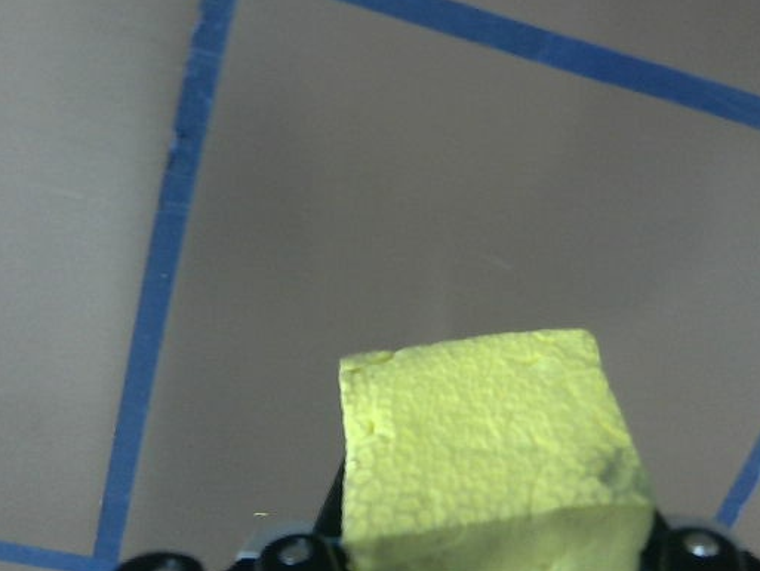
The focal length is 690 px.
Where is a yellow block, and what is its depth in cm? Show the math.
Location: (497, 478)
Edge pixels: (346, 465), (639, 459)
Apparent size = √((639 − 346)² + (465 − 459)²) = 293 px
True size ≈ 5.6 cm
Depth = focal length × true size ÷ apparent size = 690 × 5.6 ÷ 293 = 13.2 cm
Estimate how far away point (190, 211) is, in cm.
22.3
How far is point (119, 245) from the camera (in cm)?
22.5
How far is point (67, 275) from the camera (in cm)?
22.7
